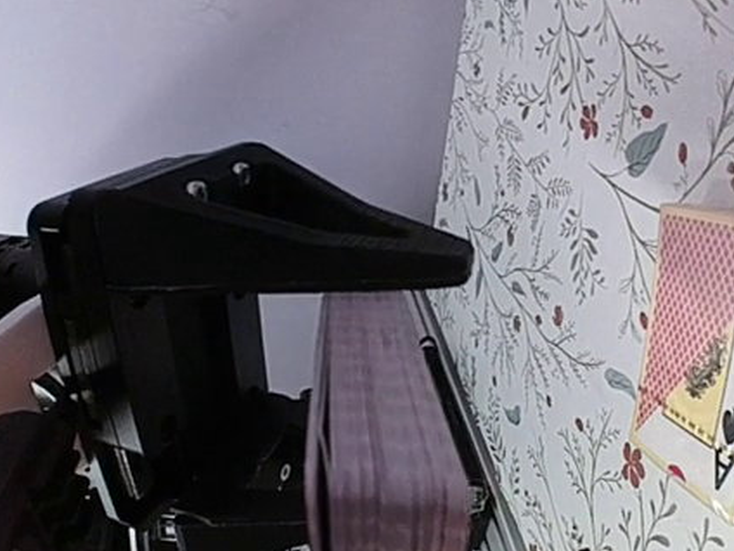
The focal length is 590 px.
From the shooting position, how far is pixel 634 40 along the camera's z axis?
0.737 feet

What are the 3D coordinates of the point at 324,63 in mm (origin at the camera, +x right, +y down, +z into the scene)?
(-41, -196, 524)

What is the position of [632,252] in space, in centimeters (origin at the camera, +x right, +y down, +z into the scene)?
(11.4, -1.0, 23.7)

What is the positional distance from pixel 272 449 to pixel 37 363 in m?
0.075

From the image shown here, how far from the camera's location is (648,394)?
7.56 inches

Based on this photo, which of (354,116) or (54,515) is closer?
(54,515)

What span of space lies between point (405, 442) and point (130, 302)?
0.292ft

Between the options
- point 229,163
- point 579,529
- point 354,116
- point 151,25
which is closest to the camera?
point 229,163

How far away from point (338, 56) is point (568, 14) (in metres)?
0.282

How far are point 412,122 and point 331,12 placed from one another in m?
0.133

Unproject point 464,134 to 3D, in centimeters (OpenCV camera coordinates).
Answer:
(7.8, -11.4, 46.2)

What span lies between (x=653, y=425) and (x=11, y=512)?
0.637 feet

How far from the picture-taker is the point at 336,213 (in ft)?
0.490

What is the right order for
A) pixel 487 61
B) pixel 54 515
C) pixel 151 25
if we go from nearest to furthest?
pixel 54 515 → pixel 487 61 → pixel 151 25

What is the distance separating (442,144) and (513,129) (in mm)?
212

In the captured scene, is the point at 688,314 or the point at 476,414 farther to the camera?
the point at 476,414

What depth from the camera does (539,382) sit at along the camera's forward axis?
0.330m

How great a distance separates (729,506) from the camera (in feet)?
0.474

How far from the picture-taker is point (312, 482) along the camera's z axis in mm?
64

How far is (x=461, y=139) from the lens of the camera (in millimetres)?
468

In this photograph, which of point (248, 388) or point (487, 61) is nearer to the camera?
point (248, 388)

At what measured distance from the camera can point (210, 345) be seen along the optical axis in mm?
173

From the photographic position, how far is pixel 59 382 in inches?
5.69
